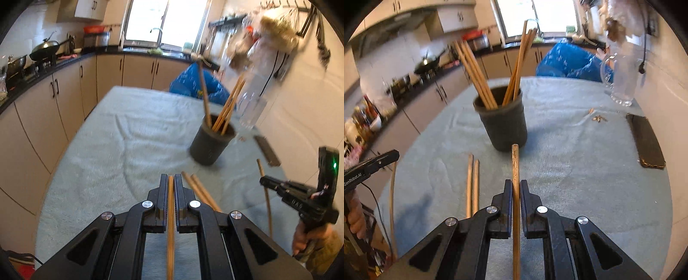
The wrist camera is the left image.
**Question:** How far does the pale blue cloth at (120, 146) lie from the point of view of this shot, in cm?
**Answer:** 29.2 cm

**Question:** Estimate the distance from the camera to the cup at (210, 144). In cm, please.
**Answer:** 27.0 cm

**Question:** Does point (112, 110) sit beyond the 80 cm mark from the camera?
**Answer:** no

**Question:** So how much further back is point (72, 101) than point (215, 150), then, in cm?
**Answer:** 66.8 cm

**Question:** How far off is point (116, 80) from whoever took this picture, in cm?
**Answer:** 136.1 cm

**Question:** Is point (258, 68) farther from the camera than point (245, 55), or is it the other way around?
**Answer:** point (245, 55)

